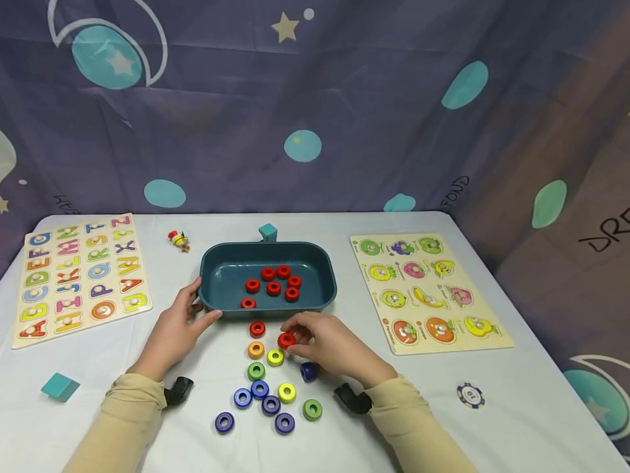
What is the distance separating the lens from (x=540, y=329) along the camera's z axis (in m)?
0.620

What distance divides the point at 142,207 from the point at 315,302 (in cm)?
47.2

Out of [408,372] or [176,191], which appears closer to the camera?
[408,372]

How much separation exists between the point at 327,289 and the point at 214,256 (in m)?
0.231

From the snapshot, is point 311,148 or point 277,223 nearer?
point 311,148

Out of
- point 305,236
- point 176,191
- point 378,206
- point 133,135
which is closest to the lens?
point 133,135

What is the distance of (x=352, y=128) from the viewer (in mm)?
613

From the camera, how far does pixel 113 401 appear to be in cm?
35.4

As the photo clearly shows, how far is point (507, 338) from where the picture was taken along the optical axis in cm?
60.7

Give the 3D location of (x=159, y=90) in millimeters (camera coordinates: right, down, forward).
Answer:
(-257, -271, 480)

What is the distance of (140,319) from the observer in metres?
0.512

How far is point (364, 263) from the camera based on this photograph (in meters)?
0.682

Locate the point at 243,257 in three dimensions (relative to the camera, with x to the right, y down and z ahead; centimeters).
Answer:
(-14.3, 4.7, 60.4)

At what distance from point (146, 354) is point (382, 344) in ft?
1.257

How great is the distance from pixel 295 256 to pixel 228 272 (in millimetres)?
139

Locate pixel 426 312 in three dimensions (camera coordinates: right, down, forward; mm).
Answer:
(208, 160, 619)

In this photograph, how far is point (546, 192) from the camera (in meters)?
0.624

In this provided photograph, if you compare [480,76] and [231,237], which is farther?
[231,237]

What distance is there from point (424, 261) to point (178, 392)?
1.812 ft

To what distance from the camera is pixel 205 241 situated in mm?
669

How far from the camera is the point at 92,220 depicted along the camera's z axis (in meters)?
0.643

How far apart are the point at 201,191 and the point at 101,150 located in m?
0.213

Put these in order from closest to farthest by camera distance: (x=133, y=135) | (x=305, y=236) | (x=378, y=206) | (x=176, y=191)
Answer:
1. (x=133, y=135)
2. (x=176, y=191)
3. (x=305, y=236)
4. (x=378, y=206)
